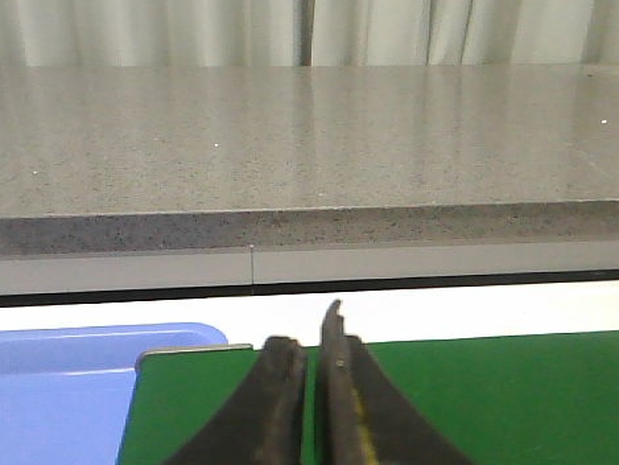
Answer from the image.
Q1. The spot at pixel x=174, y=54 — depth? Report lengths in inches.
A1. 45.4 in.

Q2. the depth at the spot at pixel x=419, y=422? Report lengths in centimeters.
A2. 8.5 cm.

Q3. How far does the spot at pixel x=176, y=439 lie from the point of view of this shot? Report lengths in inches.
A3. 15.1 in.

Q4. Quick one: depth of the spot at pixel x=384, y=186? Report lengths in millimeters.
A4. 664 mm.

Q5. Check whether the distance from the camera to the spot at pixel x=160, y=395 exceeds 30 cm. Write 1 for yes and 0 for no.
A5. 1

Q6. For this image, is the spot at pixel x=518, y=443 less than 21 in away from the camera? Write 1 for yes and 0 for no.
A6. 1

